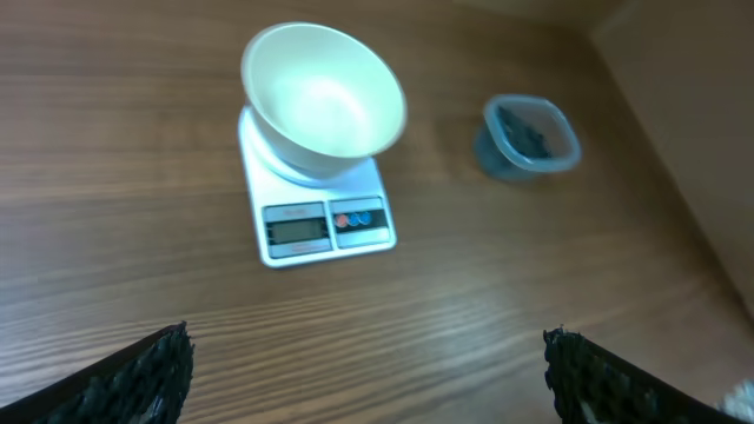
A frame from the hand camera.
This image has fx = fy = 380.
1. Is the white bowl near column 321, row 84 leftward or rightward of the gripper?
left
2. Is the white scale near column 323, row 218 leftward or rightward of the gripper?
left
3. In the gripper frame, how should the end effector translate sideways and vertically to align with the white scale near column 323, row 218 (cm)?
left by 5.8 centimeters / down by 11.3 centimeters
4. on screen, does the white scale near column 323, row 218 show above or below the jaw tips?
above
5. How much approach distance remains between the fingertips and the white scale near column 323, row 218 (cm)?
roughly 29.4 centimeters
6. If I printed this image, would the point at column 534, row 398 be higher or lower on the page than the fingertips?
lower
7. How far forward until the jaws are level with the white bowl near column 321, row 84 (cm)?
roughly 39.4 centimeters
